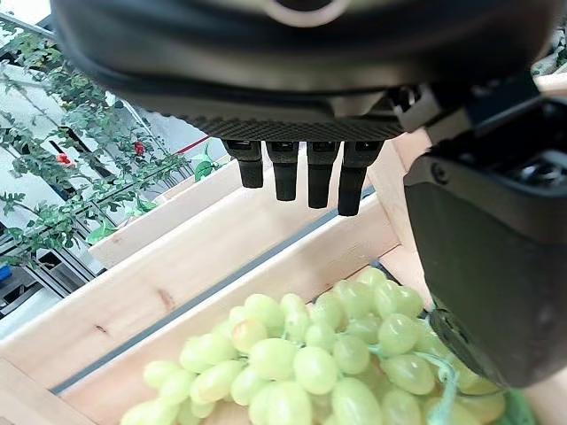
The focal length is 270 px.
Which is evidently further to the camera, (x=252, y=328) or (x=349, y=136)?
(x=252, y=328)

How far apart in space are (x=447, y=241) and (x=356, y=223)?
0.174m

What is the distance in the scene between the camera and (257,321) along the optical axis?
16.3cm

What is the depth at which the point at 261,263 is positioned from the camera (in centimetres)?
23.9

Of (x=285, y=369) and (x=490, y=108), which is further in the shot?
(x=285, y=369)

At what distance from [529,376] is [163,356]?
0.270 metres

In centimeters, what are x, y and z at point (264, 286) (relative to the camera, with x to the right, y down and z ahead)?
(-3.0, 5.8, 24.3)

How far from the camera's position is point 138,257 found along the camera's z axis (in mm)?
221

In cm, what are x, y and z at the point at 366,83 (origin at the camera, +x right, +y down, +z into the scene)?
(1.3, -2.6, 5.0)

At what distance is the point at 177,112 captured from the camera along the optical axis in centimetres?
5.9

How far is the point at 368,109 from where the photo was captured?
0.061 metres

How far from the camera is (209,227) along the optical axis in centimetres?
22.3

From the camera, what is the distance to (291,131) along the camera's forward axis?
0.250 feet

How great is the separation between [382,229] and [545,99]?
0.200m

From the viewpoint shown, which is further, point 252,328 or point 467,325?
point 252,328

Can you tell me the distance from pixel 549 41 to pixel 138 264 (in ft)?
0.842

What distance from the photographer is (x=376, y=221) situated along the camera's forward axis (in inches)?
9.47
